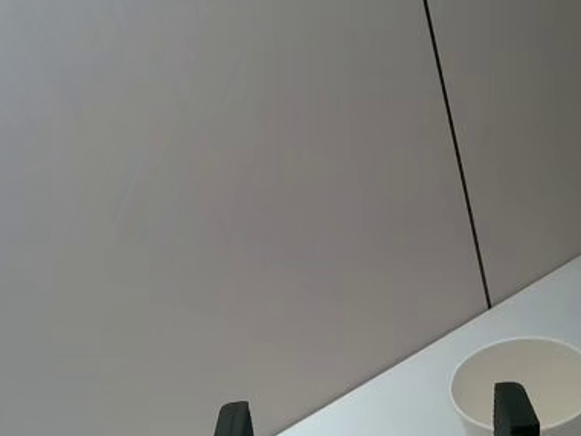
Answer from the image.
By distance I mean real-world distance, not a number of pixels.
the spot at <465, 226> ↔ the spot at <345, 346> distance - 18.9 cm
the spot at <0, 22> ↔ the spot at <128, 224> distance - 17.2 cm
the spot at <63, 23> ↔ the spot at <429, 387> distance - 44.5 cm
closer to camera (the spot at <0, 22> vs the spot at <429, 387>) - the spot at <0, 22>
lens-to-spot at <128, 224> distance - 50.1 cm
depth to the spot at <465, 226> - 65.4 cm
